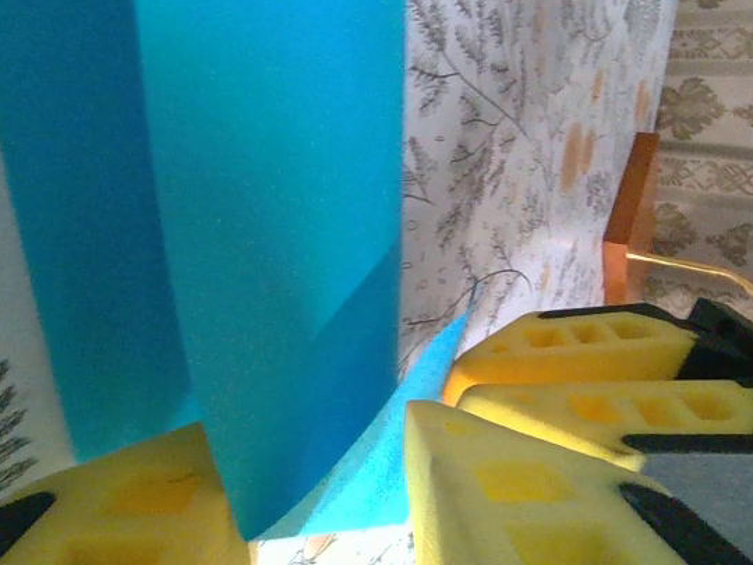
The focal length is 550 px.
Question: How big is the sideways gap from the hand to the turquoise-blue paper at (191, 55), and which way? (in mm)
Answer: The lateral offset of the turquoise-blue paper at (191, 55) from the gripper fingertips is 22 mm to the left.

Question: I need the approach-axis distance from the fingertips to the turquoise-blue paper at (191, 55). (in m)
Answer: The axial distance from the jaws to the turquoise-blue paper at (191, 55) is 0.015 m.

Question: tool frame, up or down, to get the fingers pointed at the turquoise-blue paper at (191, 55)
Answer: To aim directly at the turquoise-blue paper at (191, 55), the end effector must shift, in its own frame, up.

